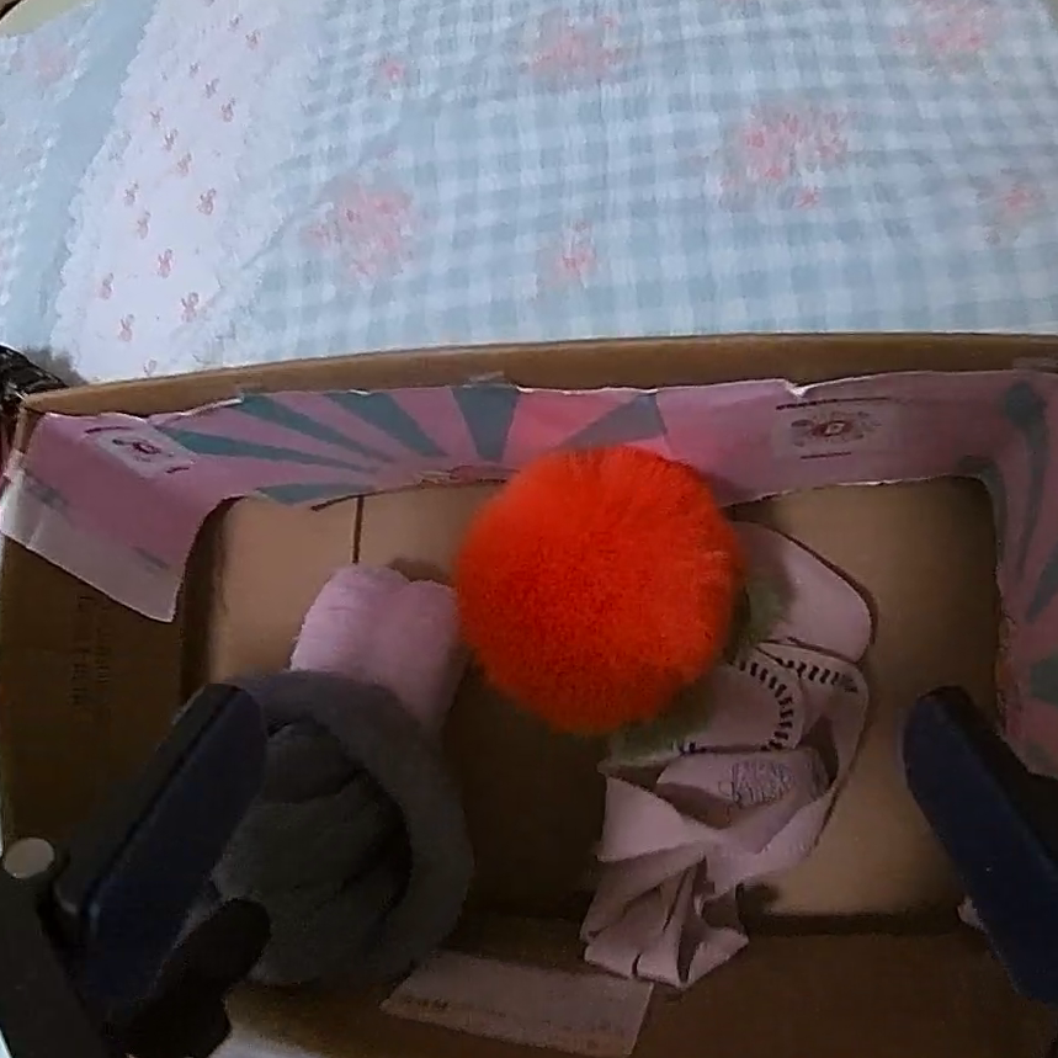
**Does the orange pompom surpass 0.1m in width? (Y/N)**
N

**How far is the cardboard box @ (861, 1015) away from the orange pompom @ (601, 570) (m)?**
0.128m

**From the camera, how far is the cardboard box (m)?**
0.137m

